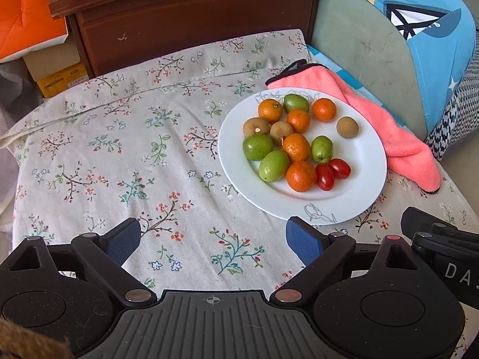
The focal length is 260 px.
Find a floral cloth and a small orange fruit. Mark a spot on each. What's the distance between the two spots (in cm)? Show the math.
Floral cloth: pixel (126, 144), depth ≈ 31.0 cm
Small orange fruit: pixel (269, 110), depth ≈ 30.0 cm
Difference in the image plane ≈ 18.1 cm
Depth difference = 31.0 - 30.0 = 1.0 cm
Distance = √(difference in the image plane² + depth difference²) = √(18.1² + 1.0²) = 18.1 cm
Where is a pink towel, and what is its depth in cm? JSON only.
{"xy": [411, 159], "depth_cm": 25.9}
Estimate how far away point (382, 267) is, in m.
0.066
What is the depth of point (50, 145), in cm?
31.7
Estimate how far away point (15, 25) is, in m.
0.314
